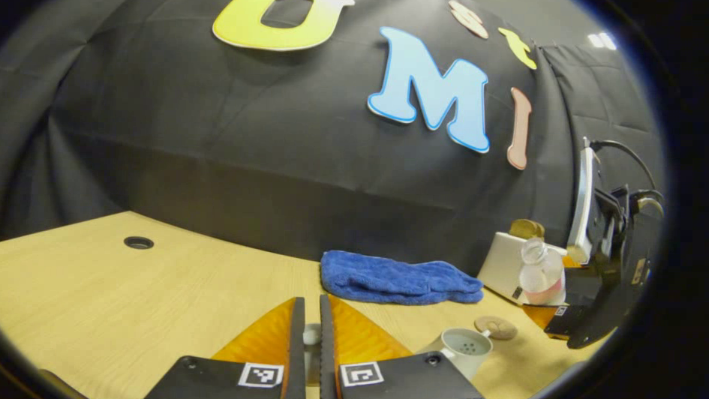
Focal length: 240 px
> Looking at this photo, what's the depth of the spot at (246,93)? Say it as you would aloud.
Forty-three centimetres
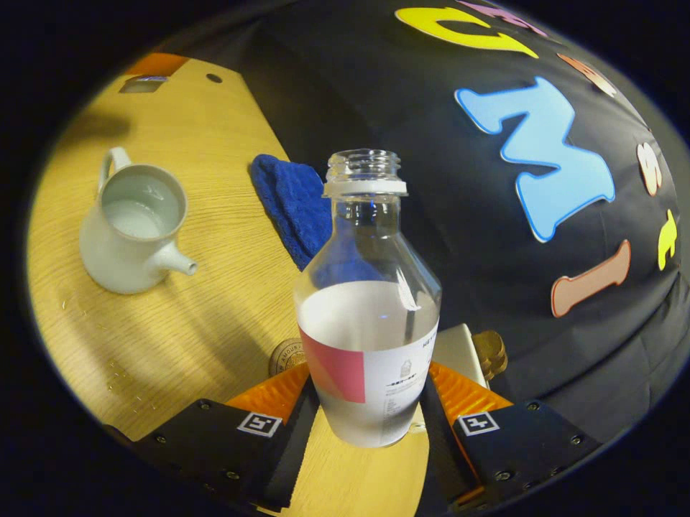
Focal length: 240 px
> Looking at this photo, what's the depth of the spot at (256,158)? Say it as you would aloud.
Twenty-six centimetres
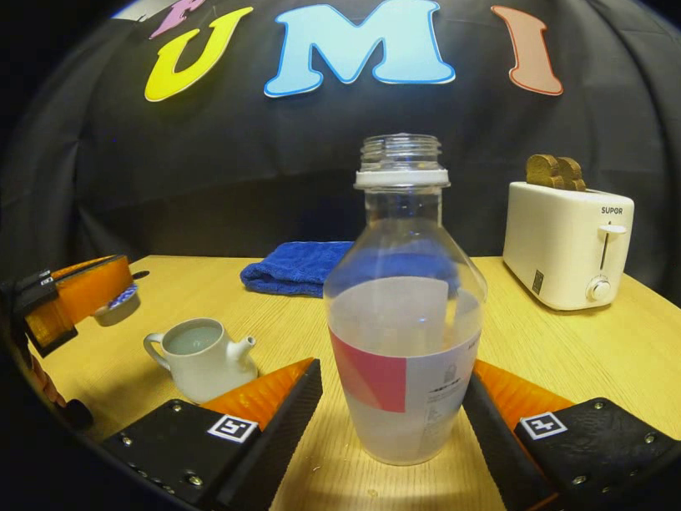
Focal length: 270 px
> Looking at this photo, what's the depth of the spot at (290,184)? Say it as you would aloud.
Forty-four centimetres
